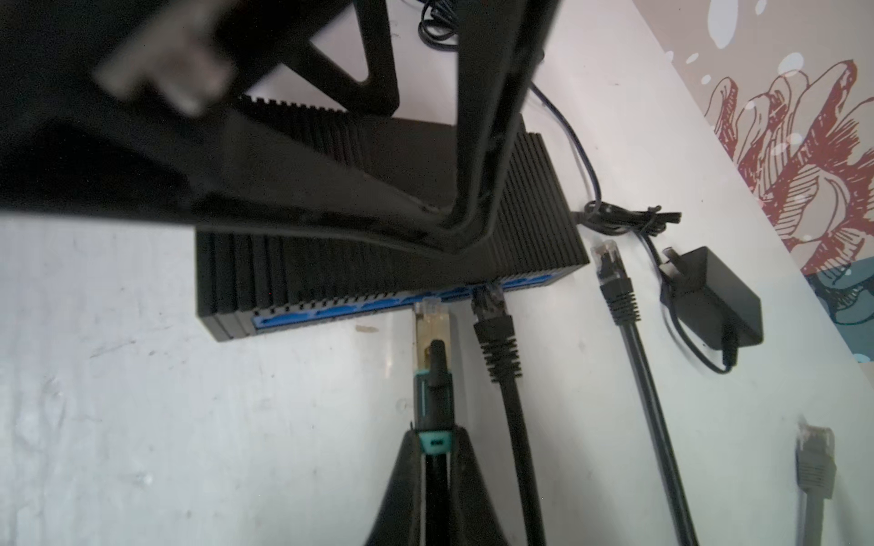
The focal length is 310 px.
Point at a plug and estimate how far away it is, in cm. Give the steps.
Location: (717, 305)
Edges: (686, 325), (733, 274)
Span in pixels = sqrt((733 - 686)^2 + (325 - 274)^2) = 69 px
Real span ≈ 4.0 cm
Distance = focal length * real span / span in pixels = 310 * 4.0 / 69 = 18.0 cm
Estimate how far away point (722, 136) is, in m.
0.361
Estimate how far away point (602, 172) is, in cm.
21.6
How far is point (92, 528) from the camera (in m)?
0.072
